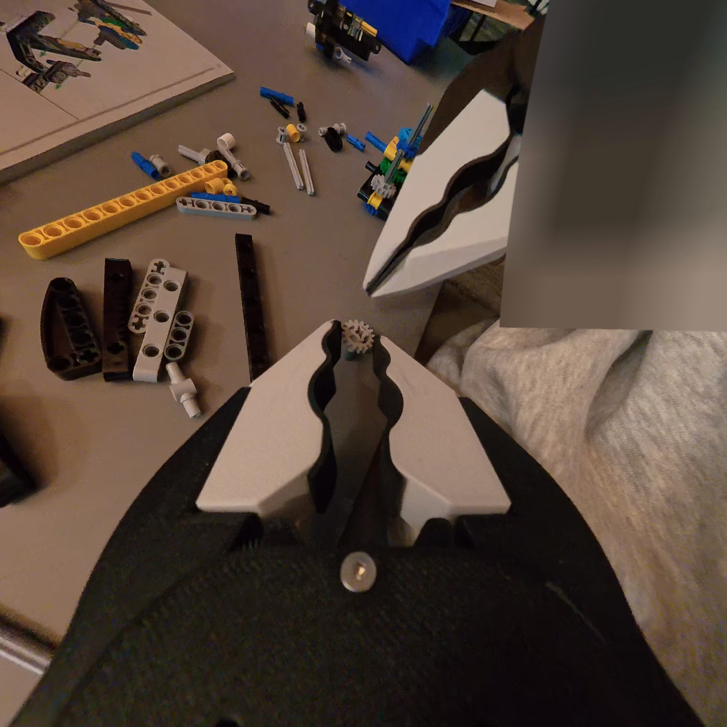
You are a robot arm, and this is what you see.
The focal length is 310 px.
Q1. What's the camera depth reading for the desk at [346, 275]?
(A) 49 centimetres
(B) 31 centimetres
(C) 19 centimetres
(D) 12 centimetres
A1. (C) 19 centimetres

Q2. Need depth of the spot at pixel [24, 33] from the camera.
(A) 77 centimetres
(B) 16 centimetres
(C) 35 centimetres
A2. (B) 16 centimetres

Q3. How far apart, point to point, are the little gray gear at [357, 335] and the desk at [346, 275]?
(A) 12 centimetres
(B) 6 centimetres
A3. (B) 6 centimetres

Q4. From the viewpoint of this shot, is the spot at pixel [596, 384] under 4.7 centimetres away?
(A) No
(B) Yes
A4. (A) No

Q5. What depth does the camera see the little gray gear at [357, 335] at?
(A) 4 centimetres
(B) 15 centimetres
(C) 2 centimetres
(D) 7 centimetres
A5. (B) 15 centimetres

